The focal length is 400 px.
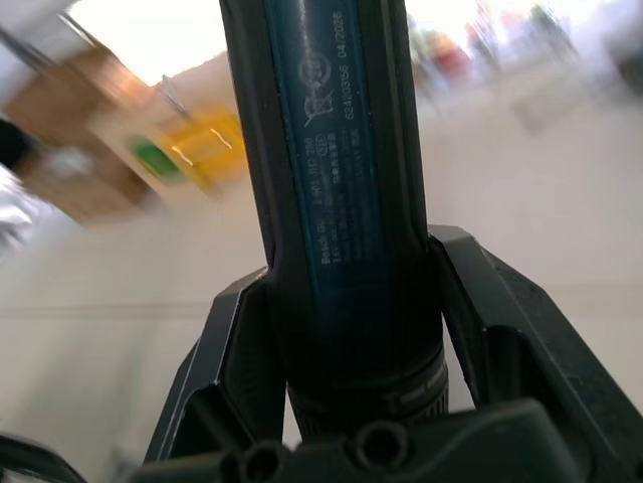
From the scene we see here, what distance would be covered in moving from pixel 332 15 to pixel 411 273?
0.05m

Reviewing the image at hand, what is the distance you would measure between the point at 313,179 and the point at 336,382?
0.132 feet

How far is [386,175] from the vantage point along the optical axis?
0.07 m

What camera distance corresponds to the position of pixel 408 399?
0.261ft

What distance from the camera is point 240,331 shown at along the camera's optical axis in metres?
0.07

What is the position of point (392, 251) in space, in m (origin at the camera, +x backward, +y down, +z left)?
(-0.073, 0.002, -0.013)

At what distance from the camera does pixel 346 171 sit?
0.228ft

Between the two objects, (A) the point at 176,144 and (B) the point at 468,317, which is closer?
(B) the point at 468,317

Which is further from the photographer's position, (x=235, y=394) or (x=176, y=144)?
(x=176, y=144)

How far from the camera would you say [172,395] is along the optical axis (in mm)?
62

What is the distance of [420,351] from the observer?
7.9 cm

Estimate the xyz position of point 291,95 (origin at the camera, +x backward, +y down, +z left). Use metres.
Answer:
(-0.068, -0.025, 0.005)

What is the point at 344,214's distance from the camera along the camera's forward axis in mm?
71

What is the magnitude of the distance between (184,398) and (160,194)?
0.62m

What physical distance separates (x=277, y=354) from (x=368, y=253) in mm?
30

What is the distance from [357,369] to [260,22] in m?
0.07

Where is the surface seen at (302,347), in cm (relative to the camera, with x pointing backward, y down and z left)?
(-7.9, 2.2, 0.4)

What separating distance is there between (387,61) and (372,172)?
1.9cm

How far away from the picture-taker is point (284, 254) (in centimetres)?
7.5

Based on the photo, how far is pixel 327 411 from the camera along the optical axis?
8.1 centimetres

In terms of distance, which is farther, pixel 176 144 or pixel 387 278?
pixel 176 144
